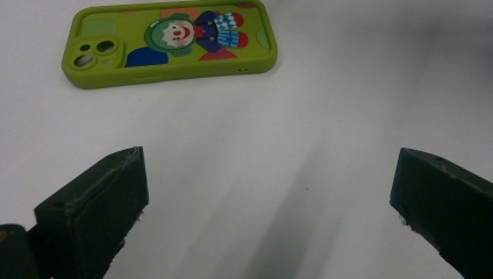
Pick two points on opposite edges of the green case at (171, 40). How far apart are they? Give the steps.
Actual size ≈ 14.9 cm
Endpoints: (65, 50), (272, 31)
Size in the image = √((272 - 65)² + (50 - 31)²) = 208 px
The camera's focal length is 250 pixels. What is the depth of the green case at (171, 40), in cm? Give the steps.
Depth = focal length × actual size / size in the image = 250 × 14.9 / 208 = 17.9 cm
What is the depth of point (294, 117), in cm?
17.2
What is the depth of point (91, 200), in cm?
6.0
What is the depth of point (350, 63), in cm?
19.9
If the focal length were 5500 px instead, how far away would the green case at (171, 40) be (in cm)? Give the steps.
Depth = focal length × actual size / size in the image = 5500 × 14.9 / 208 = 394.0 cm
